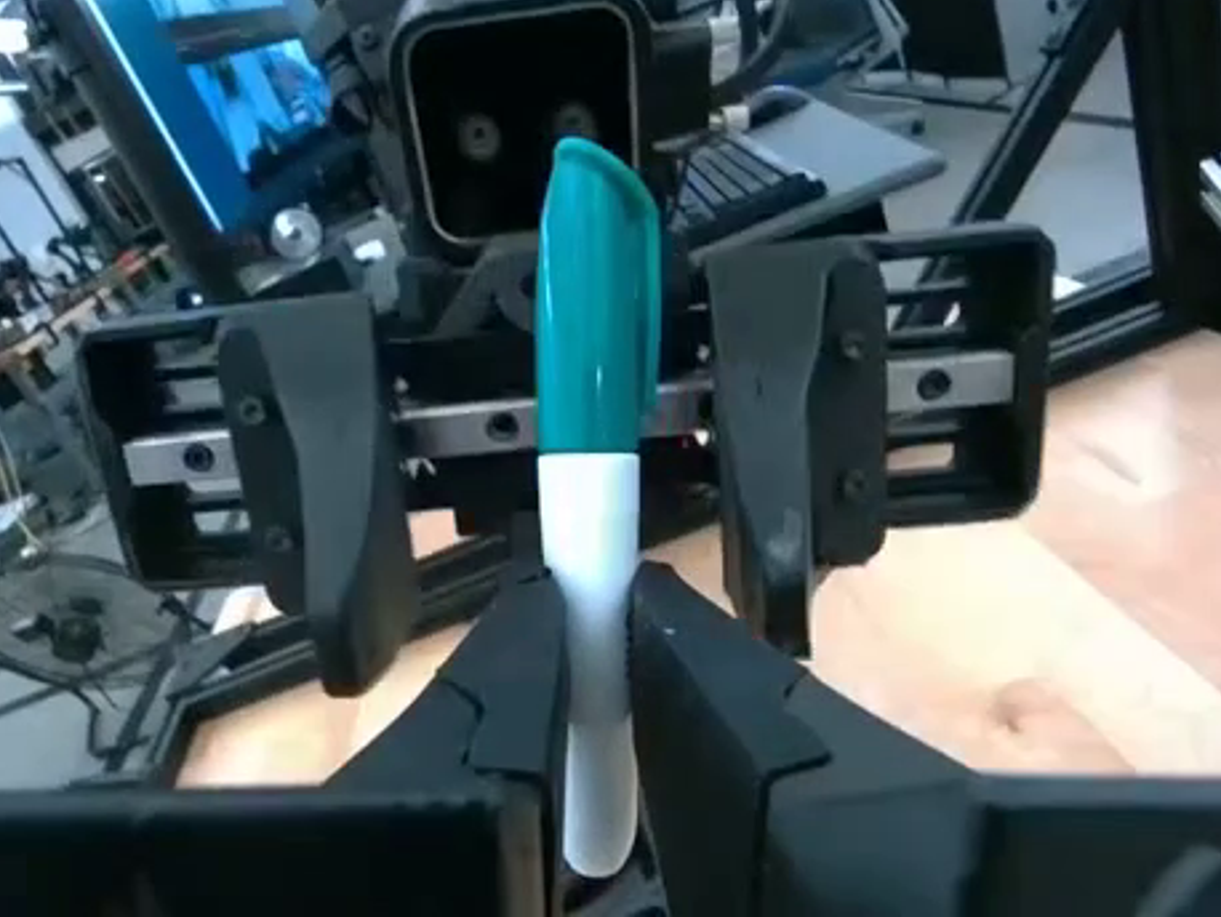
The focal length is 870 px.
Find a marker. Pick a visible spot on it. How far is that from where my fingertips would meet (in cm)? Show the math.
Where the fingertips would meet: pixel (583, 597), depth ≈ 11.0 cm
Marker: pixel (598, 251), depth ≈ 10.1 cm
Forward = object depth - fingertip depth = 10.1 - 11.0 = -0.9 cm
Right of the fingertips ≈ 0.1 cm
Down from the fingertips ≈ -4.2 cm
Straight-line distance = sqrt(forward^2 + right^2 + down^2) = sqrt((-0.9)^2 + 0.1^2 + (-4.2)^2) = 4.3 cm
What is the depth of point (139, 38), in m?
0.820
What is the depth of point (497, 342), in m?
0.172
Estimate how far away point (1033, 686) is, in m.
0.366
